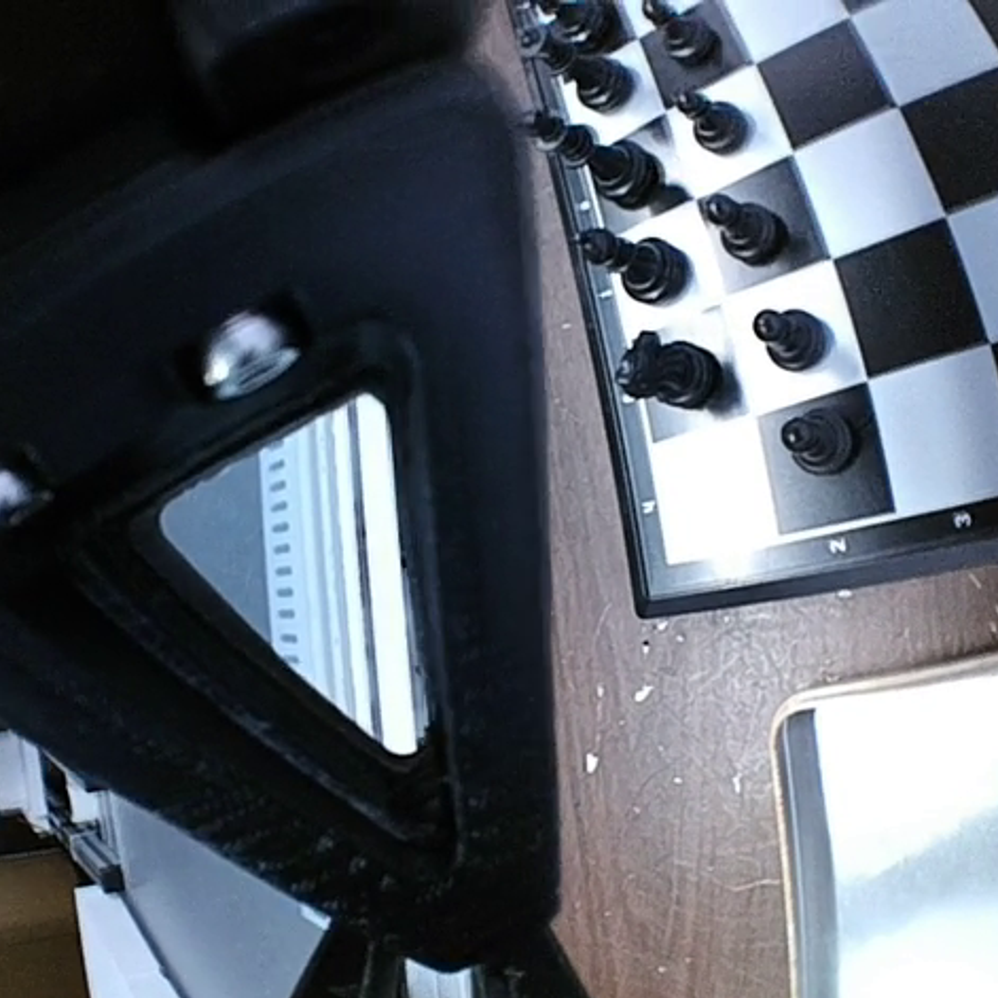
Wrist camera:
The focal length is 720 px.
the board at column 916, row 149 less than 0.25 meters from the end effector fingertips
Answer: Yes
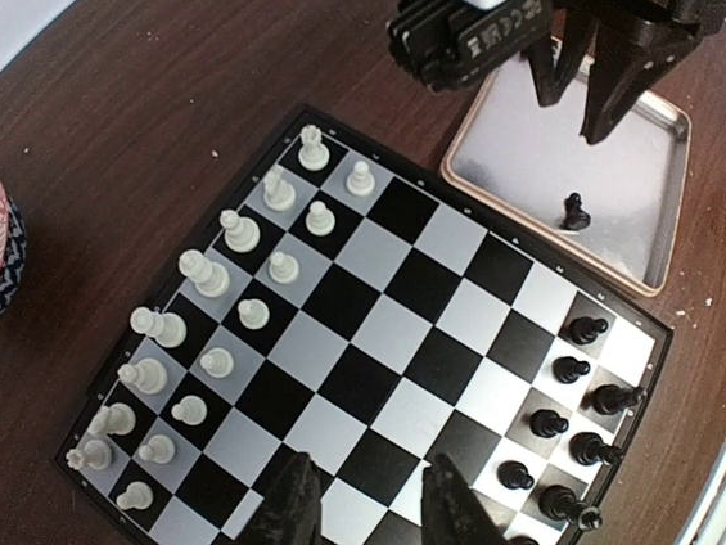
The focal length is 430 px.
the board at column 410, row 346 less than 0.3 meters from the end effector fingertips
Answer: Yes
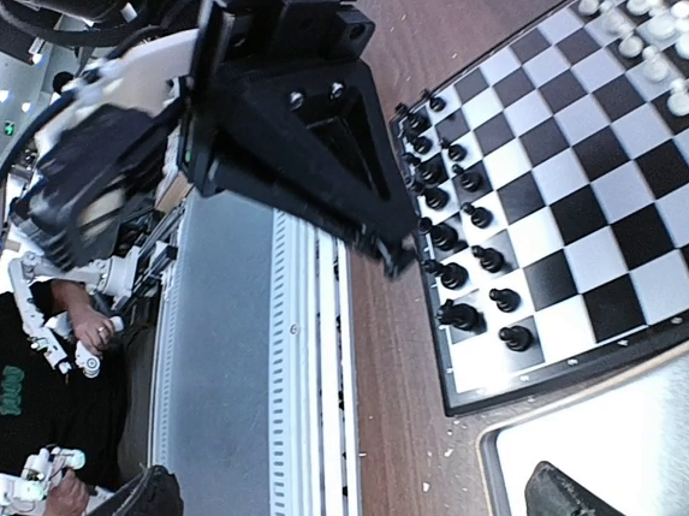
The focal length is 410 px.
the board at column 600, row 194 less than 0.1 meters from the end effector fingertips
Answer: No
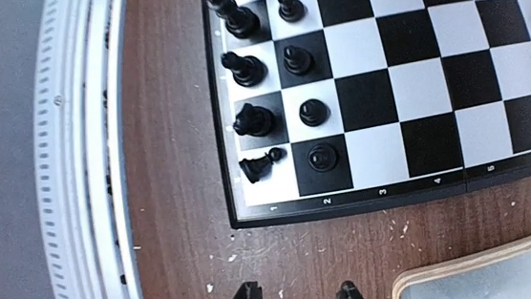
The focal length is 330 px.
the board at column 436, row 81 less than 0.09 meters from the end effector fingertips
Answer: No
